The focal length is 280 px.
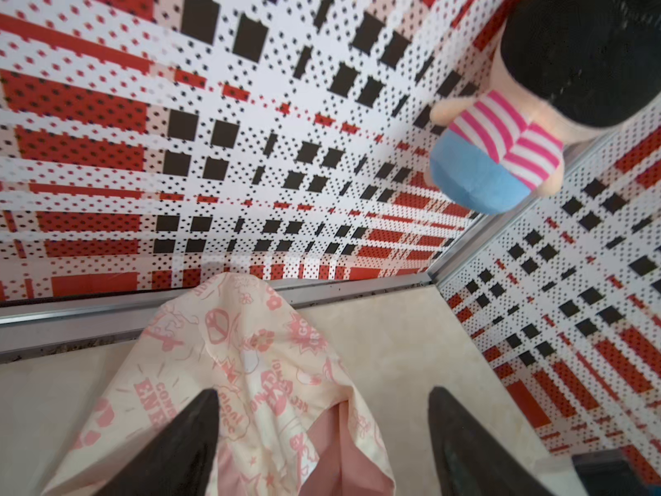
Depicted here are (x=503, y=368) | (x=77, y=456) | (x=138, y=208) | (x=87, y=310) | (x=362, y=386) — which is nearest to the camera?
(x=77, y=456)

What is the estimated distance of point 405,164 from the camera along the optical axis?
13.54 inches

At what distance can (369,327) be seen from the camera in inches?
15.62

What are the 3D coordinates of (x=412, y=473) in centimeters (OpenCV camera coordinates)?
(8.6, 22.1, 29.7)

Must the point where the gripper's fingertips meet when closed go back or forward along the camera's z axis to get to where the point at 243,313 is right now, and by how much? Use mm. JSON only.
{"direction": "forward", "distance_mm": 176}

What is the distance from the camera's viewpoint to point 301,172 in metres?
0.29

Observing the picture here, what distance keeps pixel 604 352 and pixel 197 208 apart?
582 millimetres

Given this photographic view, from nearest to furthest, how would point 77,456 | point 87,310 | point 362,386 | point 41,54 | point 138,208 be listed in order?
1. point 41,54
2. point 77,456
3. point 138,208
4. point 87,310
5. point 362,386

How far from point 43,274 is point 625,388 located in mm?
714

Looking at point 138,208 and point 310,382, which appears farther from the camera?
point 310,382

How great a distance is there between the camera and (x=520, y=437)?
402 millimetres

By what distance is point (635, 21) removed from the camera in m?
0.18

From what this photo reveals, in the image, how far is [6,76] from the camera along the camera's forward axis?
143mm

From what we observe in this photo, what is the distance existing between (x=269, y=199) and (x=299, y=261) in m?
0.13

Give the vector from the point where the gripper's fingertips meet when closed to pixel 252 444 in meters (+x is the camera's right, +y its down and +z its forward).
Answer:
(-0.066, 0.111, 0.148)

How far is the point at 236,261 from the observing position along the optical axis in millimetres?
353

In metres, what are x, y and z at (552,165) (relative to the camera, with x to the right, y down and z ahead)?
(0.181, -0.064, 0.233)

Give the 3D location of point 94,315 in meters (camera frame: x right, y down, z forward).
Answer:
(-0.229, 0.061, 0.261)

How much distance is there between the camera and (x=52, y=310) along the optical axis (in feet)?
0.81

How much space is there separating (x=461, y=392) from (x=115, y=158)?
0.47 meters

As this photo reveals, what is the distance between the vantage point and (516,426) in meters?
0.41

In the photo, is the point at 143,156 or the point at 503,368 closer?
the point at 143,156

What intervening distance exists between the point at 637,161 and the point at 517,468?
0.53 meters

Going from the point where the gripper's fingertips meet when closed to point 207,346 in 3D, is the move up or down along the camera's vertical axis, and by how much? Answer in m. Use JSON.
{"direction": "down", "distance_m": 0.036}

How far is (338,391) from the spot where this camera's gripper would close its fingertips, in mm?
210

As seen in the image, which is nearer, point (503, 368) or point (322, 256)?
point (322, 256)

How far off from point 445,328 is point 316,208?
0.30m
